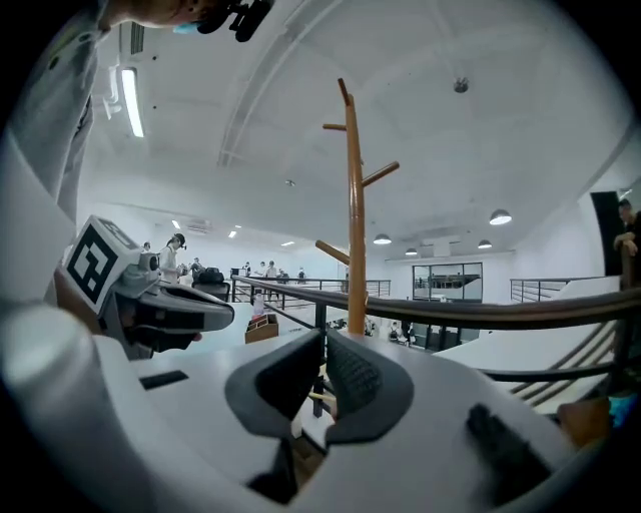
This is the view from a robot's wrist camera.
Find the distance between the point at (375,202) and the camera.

4.13 metres

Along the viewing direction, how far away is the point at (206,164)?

2.72 metres

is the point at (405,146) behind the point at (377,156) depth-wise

no

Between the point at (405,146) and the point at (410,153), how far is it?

0.22 metres

